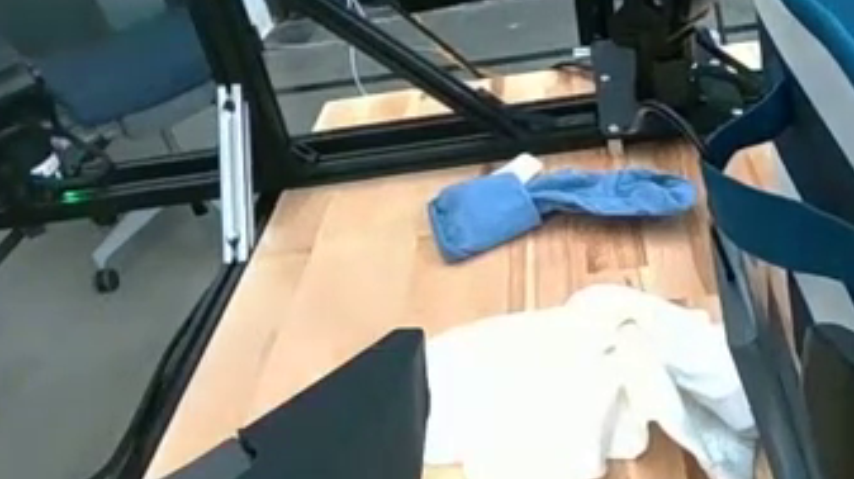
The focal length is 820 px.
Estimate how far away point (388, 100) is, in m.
0.93
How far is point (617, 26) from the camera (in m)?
0.69
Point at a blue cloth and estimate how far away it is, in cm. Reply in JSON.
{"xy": [492, 206], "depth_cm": 67.1}
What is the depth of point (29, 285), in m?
2.72
